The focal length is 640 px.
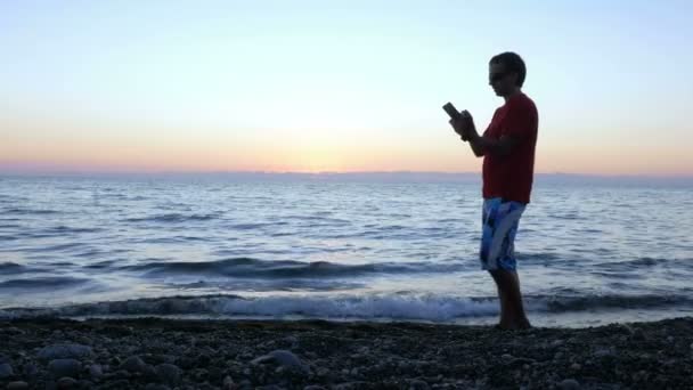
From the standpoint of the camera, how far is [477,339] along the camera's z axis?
15.6 ft

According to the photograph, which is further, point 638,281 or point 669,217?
point 669,217

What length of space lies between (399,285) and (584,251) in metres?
5.96

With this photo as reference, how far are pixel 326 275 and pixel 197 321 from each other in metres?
4.24

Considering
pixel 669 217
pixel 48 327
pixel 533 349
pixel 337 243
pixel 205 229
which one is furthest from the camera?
pixel 669 217

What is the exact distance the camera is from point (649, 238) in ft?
55.4

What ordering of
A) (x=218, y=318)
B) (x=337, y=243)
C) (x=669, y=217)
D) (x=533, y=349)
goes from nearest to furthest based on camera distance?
1. (x=533, y=349)
2. (x=218, y=318)
3. (x=337, y=243)
4. (x=669, y=217)

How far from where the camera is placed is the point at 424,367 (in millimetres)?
3738

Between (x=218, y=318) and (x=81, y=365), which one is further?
(x=218, y=318)

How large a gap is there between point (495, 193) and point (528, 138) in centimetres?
45

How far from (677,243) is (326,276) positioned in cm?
982

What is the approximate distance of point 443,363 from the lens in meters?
3.90

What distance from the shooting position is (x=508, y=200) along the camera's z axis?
4598mm

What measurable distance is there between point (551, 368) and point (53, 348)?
2.97 meters

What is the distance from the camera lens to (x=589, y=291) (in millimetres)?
9188

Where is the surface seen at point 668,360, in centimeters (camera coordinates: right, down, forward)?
(187, 96, 372)

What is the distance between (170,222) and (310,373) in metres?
18.1

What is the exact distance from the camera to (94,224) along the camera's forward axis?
20.0 metres

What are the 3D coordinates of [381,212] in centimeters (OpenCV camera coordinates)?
(162, 82, 2992)

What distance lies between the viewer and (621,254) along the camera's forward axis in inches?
530

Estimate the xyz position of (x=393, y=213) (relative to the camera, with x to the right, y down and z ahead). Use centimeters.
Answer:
(213, 85, 2886)

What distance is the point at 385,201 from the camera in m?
45.5

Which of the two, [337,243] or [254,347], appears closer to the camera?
[254,347]
